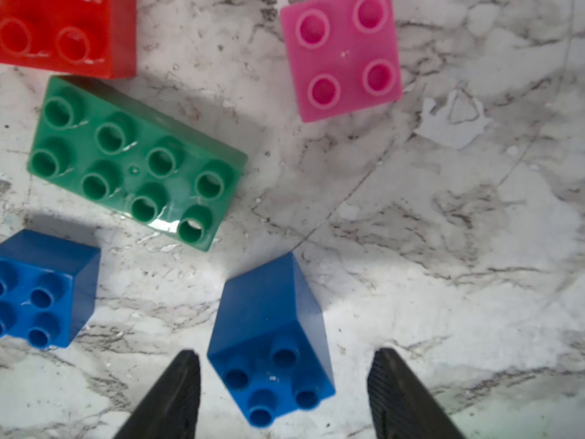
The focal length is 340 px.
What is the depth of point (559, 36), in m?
0.116
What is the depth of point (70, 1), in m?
0.097
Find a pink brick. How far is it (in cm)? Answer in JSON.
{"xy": [336, 28], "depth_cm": 9.7}
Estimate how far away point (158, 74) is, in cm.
12.0
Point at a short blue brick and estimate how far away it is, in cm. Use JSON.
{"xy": [270, 360], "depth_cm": 10.0}
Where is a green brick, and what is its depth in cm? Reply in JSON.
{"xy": [117, 152], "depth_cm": 10.5}
